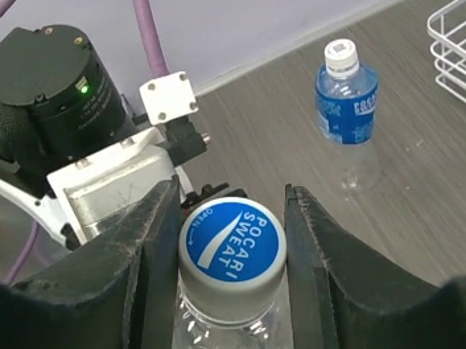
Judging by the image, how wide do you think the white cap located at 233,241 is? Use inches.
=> 1.0 in.
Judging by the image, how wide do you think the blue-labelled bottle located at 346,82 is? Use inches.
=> 2.2 in.
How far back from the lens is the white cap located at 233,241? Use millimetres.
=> 128 mm.
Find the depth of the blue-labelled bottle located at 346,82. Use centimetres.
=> 49.3 cm.
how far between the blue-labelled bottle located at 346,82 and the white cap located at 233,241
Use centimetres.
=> 38.6 cm.
